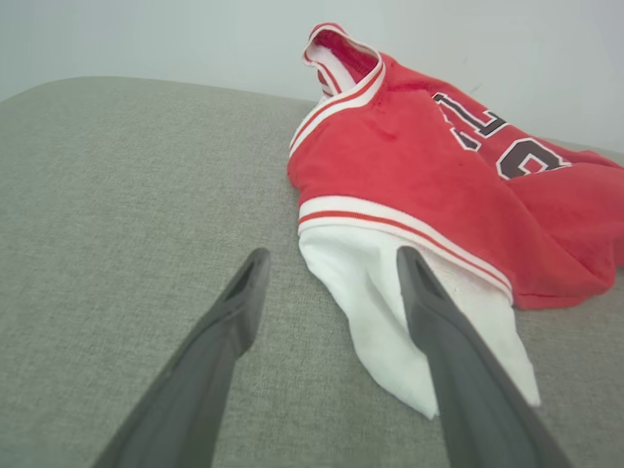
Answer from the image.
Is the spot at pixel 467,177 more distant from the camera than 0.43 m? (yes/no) no
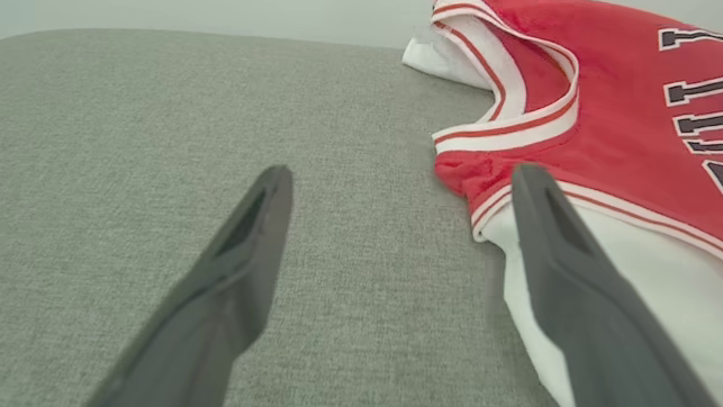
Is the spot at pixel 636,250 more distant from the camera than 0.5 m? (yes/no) no
